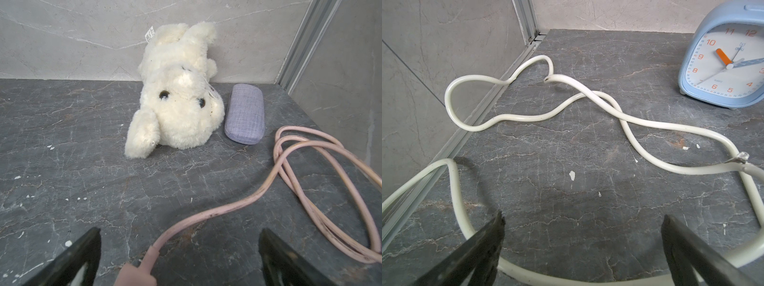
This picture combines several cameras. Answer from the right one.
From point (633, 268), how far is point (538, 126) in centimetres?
16.8

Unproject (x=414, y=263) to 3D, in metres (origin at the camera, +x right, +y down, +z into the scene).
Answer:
(-0.133, 0.095, 0.147)

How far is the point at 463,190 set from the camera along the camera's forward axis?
6.98 inches

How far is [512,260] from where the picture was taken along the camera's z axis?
13.8 cm

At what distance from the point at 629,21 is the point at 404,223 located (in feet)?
1.520

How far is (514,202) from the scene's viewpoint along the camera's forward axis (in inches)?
6.46

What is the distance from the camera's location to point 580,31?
0.357 m

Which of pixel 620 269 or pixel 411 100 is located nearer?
pixel 620 269

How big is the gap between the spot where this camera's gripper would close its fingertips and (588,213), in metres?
0.055

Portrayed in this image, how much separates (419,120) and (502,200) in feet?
0.601

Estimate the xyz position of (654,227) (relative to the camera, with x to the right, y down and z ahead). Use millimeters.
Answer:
(70, 68, 136)

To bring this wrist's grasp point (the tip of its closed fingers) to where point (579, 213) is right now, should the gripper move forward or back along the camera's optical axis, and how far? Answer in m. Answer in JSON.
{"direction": "forward", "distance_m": 0.053}

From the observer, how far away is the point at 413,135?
232 mm

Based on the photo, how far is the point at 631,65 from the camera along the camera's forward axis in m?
0.264

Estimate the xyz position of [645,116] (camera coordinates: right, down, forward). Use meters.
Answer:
(0.095, -0.033, 0.202)

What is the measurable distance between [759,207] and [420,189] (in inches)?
13.13

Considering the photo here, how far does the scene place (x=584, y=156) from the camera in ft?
0.593

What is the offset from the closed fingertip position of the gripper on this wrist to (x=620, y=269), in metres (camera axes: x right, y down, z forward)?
(0.031, 0.044, 0.028)

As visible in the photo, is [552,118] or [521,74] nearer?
[552,118]

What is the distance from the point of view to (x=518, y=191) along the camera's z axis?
0.556 ft

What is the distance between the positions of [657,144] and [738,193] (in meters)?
0.081

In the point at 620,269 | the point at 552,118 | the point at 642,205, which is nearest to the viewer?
the point at 620,269

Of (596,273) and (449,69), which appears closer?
(596,273)

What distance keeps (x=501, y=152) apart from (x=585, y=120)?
108mm

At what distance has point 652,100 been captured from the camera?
21.4 cm

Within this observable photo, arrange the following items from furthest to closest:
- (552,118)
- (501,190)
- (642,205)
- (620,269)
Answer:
(552,118) → (501,190) → (642,205) → (620,269)

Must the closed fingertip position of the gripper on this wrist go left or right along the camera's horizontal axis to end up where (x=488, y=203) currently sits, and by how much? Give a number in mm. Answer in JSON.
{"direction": "left", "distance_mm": 89}
